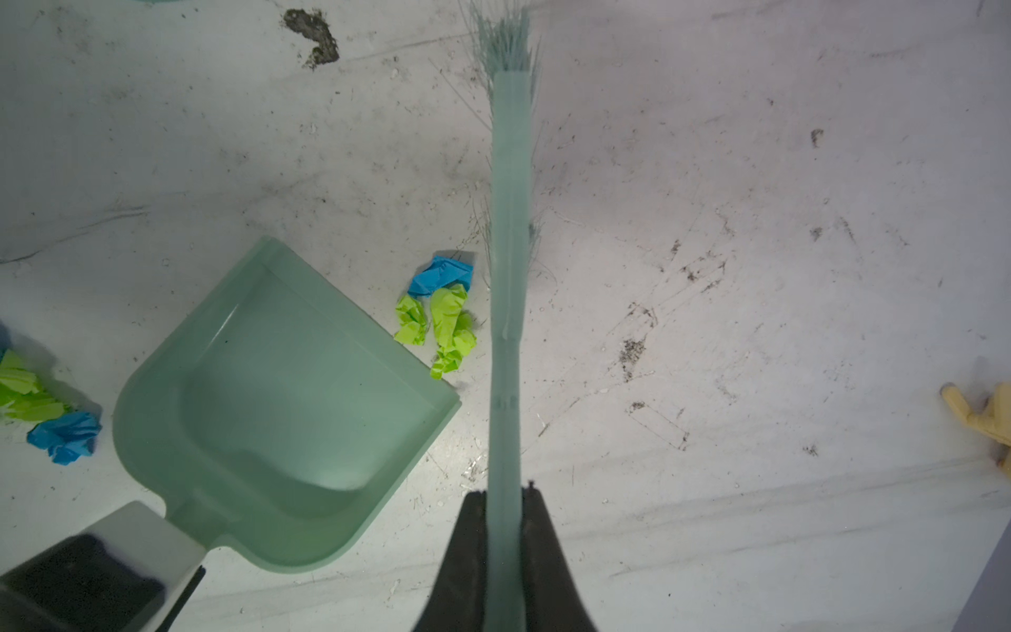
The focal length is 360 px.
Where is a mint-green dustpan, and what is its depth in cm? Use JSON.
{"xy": [279, 415], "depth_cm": 21.5}
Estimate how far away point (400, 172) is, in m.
0.206
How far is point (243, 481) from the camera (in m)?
0.211
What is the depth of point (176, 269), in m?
0.205
